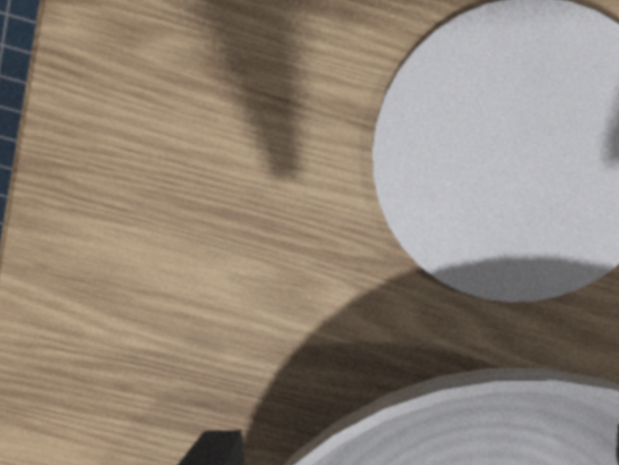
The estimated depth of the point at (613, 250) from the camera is 256 mm.
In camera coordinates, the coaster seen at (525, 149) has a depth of 250 mm.
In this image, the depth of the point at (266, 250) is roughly 265 mm.
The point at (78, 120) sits 257 mm from the camera.
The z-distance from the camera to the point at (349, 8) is 246 mm.
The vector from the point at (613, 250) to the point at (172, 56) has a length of 135 mm.
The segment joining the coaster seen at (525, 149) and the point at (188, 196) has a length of 95 mm.
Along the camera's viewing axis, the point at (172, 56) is 251 mm out.
